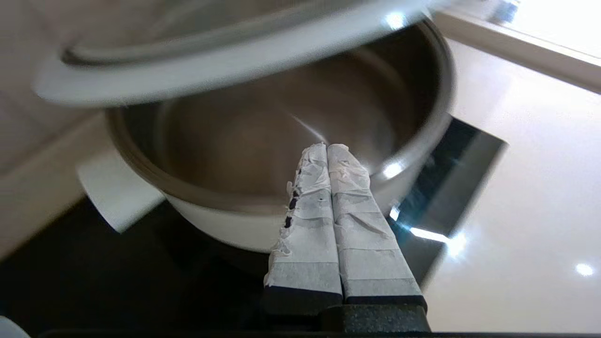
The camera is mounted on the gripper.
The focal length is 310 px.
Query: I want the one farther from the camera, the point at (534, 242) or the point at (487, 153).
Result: The point at (487, 153)
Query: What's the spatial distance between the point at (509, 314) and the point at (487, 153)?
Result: About 7.2 in
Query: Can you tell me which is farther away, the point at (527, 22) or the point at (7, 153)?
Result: The point at (527, 22)
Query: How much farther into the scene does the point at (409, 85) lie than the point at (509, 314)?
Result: About 2.4 in
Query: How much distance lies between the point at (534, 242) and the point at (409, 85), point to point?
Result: About 8.1 in
